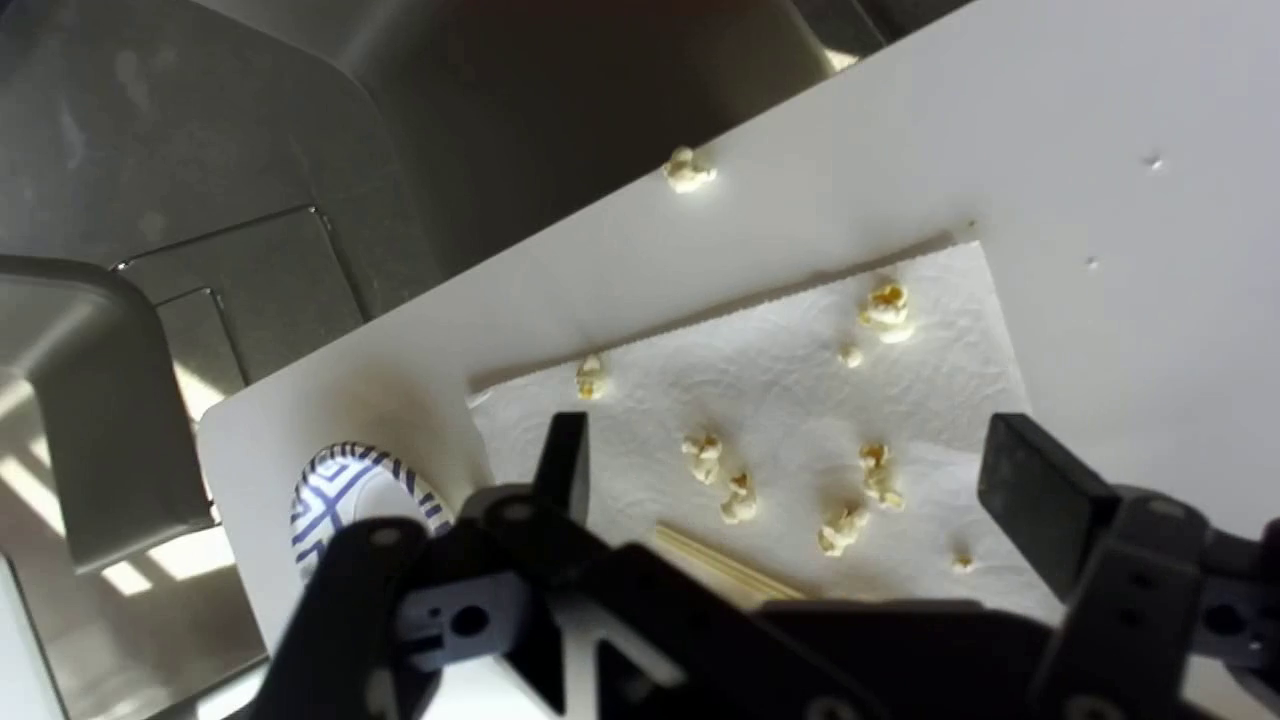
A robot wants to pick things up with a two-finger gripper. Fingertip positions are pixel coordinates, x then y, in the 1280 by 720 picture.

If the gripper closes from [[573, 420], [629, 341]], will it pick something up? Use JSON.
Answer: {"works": true}

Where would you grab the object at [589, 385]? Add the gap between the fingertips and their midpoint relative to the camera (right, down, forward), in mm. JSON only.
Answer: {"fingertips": [[571, 386], [618, 367]], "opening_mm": 32, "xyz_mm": [-26, 7, 375]}

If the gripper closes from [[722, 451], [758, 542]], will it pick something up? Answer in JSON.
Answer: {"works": false, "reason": "blocked"}

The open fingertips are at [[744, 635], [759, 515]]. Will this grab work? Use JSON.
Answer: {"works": false, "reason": "finger_hits_object"}

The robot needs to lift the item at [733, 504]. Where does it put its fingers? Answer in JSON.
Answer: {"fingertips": [[733, 543], [754, 447]]}

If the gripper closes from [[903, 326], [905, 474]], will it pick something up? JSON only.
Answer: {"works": false, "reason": "finger_hits_object"}

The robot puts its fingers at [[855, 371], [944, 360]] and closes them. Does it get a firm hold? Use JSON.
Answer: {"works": false, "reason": "misses"}

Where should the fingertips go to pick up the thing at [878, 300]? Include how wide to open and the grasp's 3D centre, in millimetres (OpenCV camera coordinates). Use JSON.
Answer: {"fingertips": [[849, 316], [939, 308]], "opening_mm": 35, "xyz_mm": [100, -20, 295]}

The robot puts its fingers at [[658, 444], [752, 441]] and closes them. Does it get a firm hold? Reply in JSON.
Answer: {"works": true}

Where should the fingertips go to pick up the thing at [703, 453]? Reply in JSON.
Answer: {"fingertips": [[673, 458], [739, 450]]}

